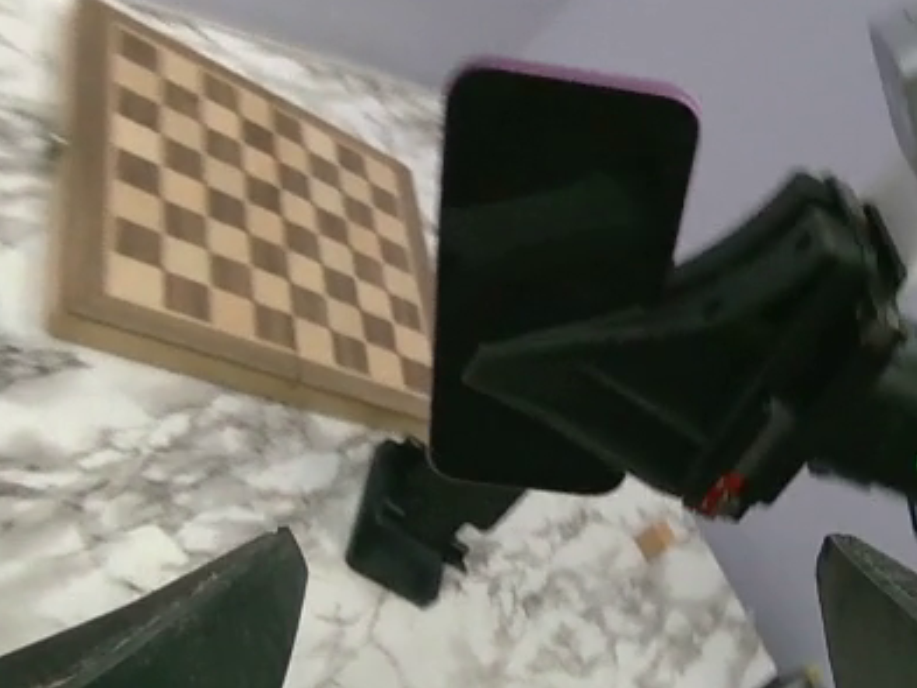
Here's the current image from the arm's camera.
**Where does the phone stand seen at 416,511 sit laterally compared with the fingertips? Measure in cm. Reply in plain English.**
The left/right gap between the gripper fingers and the phone stand seen at 416,511 measures 10.7 centimeters to the left.

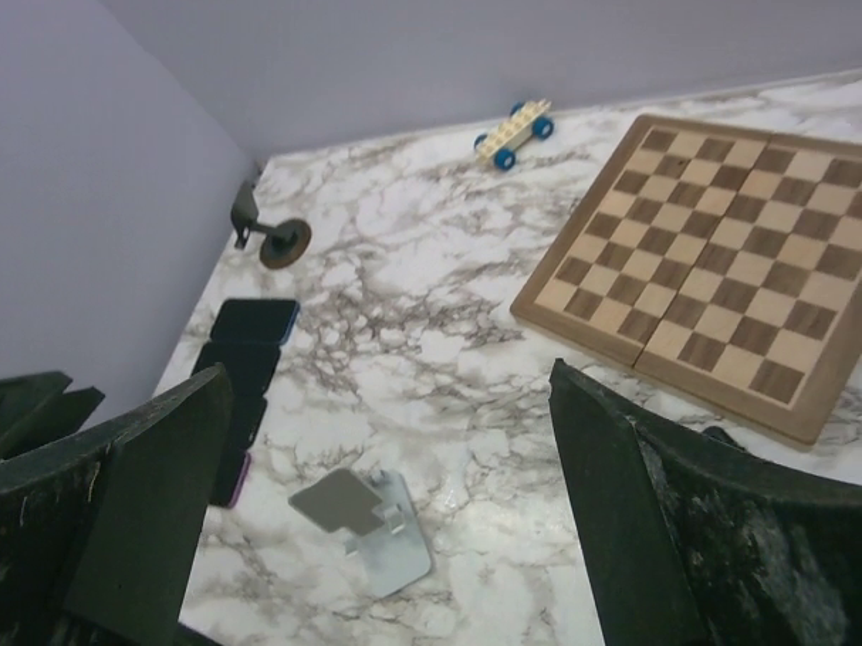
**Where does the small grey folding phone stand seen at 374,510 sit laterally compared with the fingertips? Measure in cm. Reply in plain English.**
The left/right gap between the gripper fingers and the small grey folding phone stand seen at 374,510 measures 2.7 centimeters to the left.

